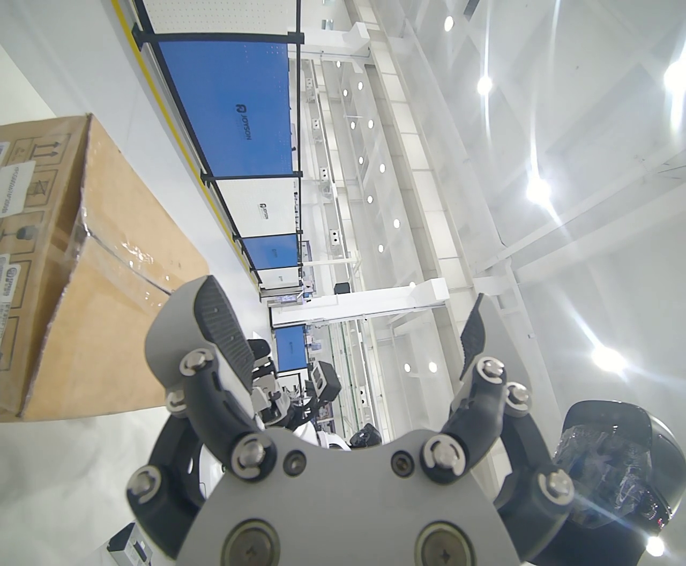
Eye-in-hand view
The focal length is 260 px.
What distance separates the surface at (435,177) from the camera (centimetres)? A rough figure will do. 577cm
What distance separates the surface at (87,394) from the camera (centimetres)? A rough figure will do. 18cm
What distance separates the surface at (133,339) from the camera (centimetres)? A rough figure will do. 24cm
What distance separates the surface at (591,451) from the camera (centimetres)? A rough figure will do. 36cm
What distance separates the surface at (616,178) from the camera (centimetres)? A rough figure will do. 301cm
